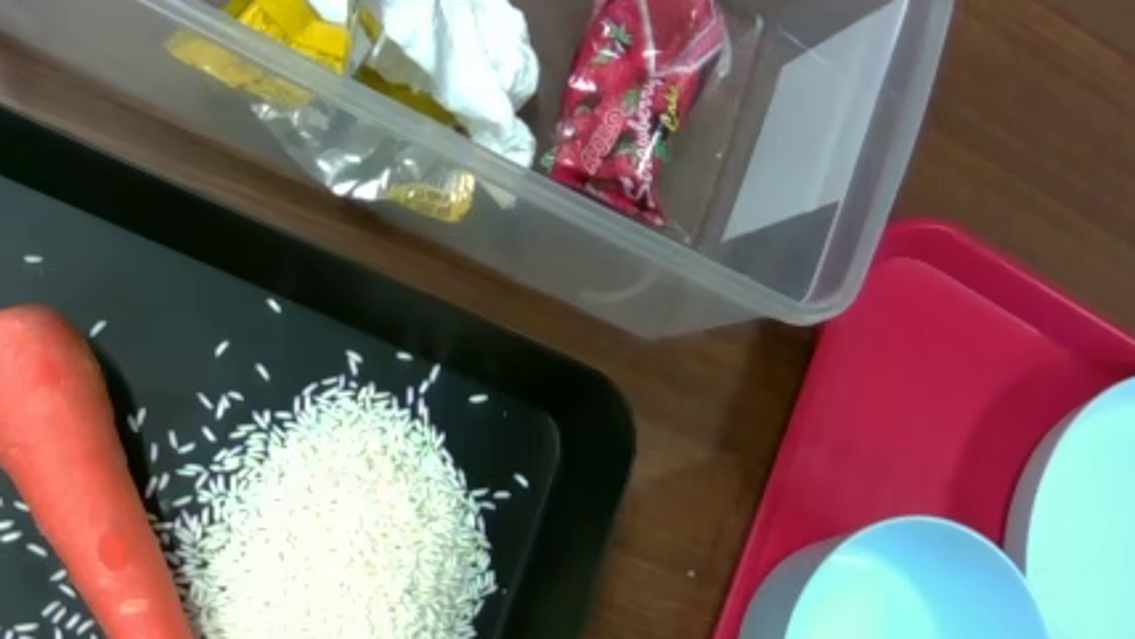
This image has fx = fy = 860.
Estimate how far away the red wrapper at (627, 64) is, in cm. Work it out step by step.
Actual size ~ 4.9 cm
Edge pixels: (580, 49), (698, 89)
Size in the image = sqrt((698 - 580)**2 + (89 - 49)**2) = 125 px
Distance = focal length * actual size / size in the image = 860 * 4.9 / 125 = 33.7 cm
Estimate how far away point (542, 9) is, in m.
0.343
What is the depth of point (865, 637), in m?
0.344
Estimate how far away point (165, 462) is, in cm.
28.6
